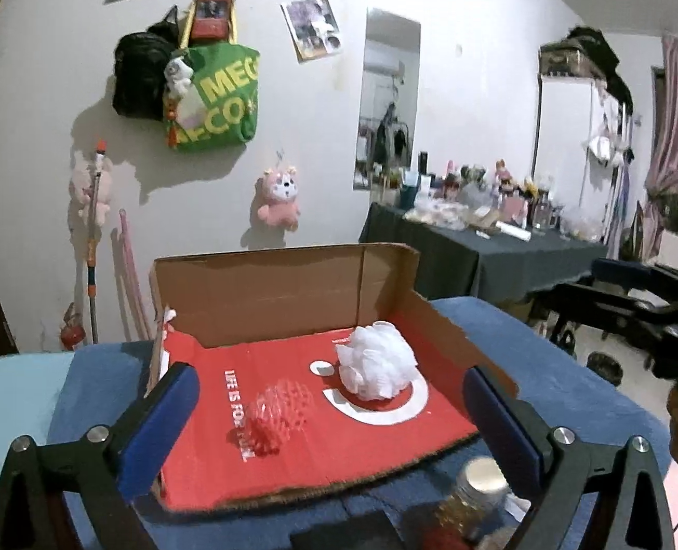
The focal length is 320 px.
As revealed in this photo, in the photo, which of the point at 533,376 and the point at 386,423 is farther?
the point at 533,376

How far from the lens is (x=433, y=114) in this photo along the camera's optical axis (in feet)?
4.513

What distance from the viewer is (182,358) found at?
34.9 cm

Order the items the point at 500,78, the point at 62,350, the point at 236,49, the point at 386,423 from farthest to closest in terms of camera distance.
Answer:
the point at 500,78 > the point at 62,350 > the point at 236,49 > the point at 386,423

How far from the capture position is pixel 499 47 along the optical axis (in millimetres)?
1352

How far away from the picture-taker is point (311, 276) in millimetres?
437

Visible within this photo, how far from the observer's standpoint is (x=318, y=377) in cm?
38.8

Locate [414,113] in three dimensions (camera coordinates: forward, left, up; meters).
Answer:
(1.337, -0.357, 0.752)

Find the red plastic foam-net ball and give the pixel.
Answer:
(278, 410)

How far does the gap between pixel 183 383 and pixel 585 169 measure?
2112mm

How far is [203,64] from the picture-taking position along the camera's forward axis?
80.2 centimetres

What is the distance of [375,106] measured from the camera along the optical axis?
49.51 inches

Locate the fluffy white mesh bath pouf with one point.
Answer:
(376, 361)

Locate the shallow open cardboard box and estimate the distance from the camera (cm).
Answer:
(279, 297), 43.0 cm

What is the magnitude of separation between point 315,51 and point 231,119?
0.477 m

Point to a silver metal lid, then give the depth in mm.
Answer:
(481,475), 189 mm

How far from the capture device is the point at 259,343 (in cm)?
44.1

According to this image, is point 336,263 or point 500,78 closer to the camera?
point 336,263

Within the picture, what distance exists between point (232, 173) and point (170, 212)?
29.0cm

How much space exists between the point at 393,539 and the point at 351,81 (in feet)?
4.643

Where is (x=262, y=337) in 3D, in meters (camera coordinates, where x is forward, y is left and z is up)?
(0.443, 0.109, -0.089)
